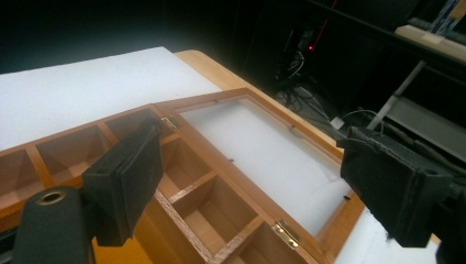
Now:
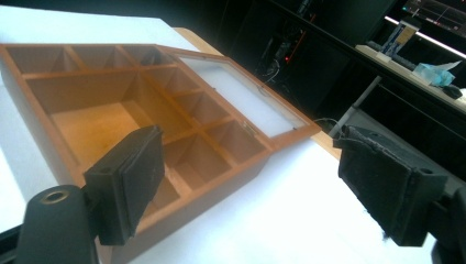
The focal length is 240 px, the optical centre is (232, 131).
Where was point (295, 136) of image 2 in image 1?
[350, 218]
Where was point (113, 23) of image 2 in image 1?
[108, 69]
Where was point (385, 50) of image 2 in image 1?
[435, 28]
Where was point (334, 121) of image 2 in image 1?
[373, 113]
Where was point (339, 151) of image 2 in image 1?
hidden
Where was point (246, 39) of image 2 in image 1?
[264, 35]
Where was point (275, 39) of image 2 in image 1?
[296, 28]
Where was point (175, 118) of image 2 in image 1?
[179, 238]
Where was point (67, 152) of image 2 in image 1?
out of view
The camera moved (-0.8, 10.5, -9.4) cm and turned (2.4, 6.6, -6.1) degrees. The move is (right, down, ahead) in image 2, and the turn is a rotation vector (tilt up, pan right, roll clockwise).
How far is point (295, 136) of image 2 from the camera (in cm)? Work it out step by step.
Same point in image 1: (350, 218)
Lens distortion: small
Without the rotation = (350, 218) rotated by (-2.4, -6.6, 6.1) degrees = (309, 236)
Disparity in y = 236 - 136 = 100 px
Pixels from centre = 236 - 131 = 105 px
Depth = (focal length * move down - pixels from centre * move ahead) / disparity = (240 * 10.5 - 105 * (-9.4)) / 100 = (2520 - (-987)) / 100 = 3507 / 100 = 35.1 cm
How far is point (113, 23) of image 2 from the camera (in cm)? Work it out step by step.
Same point in image 1: (108, 69)
Lens distortion: small
Without the rotation = (108, 69) rotated by (-2.4, -6.6, 6.1) degrees = (80, 61)
Disparity in y = 61 - 23 = 38 px
Pixels from centre = 61 - 131 = -70 px
Depth = (focal length * move down - pixels from centre * move ahead) / disparity = (240 * 10.5 - (-70) * (-9.4)) / 38 = (2520 - 658) / 38 = 1862 / 38 = 49.0 cm
